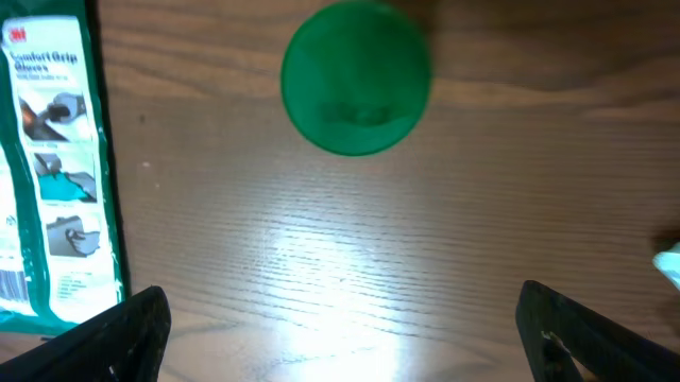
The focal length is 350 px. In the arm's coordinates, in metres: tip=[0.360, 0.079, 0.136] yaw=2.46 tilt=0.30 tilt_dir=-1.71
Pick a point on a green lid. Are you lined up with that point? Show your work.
Green lid: pixel (355, 72)
Going straight down, the gripper lands at: (371, 202)
Offset right in the picture ≈ -0.004 m
Offset up in the picture ≈ 0.074 m
Picture right, in the arm's axes = (cos(yaw), sin(yaw)) = (cos(2.46), sin(2.46)) = (-0.777, 0.630)
Picture up, in the arm's axes = (-sin(yaw), cos(yaw)) = (-0.630, -0.777)
Move = offset right × picture right + offset up × picture up = -0.004 × (-0.777, 0.630) + 0.074 × (-0.630, -0.777) = (-0.044, -0.060) m
New position = tip + move = (0.360, 0.079) + (-0.044, -0.060) = (0.316, 0.019) m
Distance to move = √((-0.044)² + (-0.060)²) = 0.074 m
Lined up (within 0.02 m)? 0.074 ≥ 0.02, so no
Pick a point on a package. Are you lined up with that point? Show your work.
Package: pixel (62, 266)
Going straight down, the gripper lands at: (371, 202)
Offset right in the picture ≈ -0.255 m
Offset up in the picture ≈ -0.064 m
Picture right, in the arm's axes = (cos(yaw), sin(yaw)) = (cos(2.46), sin(2.46)) = (-0.777, 0.630)
Picture up, in the arm's axes = (-sin(yaw), cos(yaw)) = (-0.630, -0.777)
Move = offset right × picture right + offset up × picture up = -0.255 × (-0.777, 0.630) + (-0.064) × (-0.630, -0.777) = (0.238, -0.111) m
New position = tip + move = (0.360, 0.079) + (0.238, -0.111) = (0.598, -0.032) m
Distance to move = √(0.238² + (-0.111)²) = 0.263 m
Lined up (within 0.02 m)? 0.263 ≥ 0.02, so no
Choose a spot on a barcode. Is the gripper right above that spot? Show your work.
Barcode: pixel (19, 295)
Going straight down, the gripper lands at: (371, 202)
Offset right in the picture ≈ -0.299 m
Offset up in the picture ≈ -0.092 m
Picture right, in the arm's axes = (cos(yaw), sin(yaw)) = (cos(2.46), sin(2.46)) = (-0.777, 0.630)
Picture up, in the arm's axes = (-sin(yaw), cos(yaw)) = (-0.630, -0.777)
Move = offset right × picture right + offset up × picture up = -0.299 × (-0.777, 0.630) + (-0.092) × (-0.630, -0.777) = (0.290, -0.117) m
New position = tip + move = (0.360, 0.079) + (0.290, -0.117) = (0.650, -0.038) m
Distance to move = √(0.290² + (-0.117)²) = 0.313 m
Lined up (within 0.02 m)? 0.313 ≥ 0.02, so no
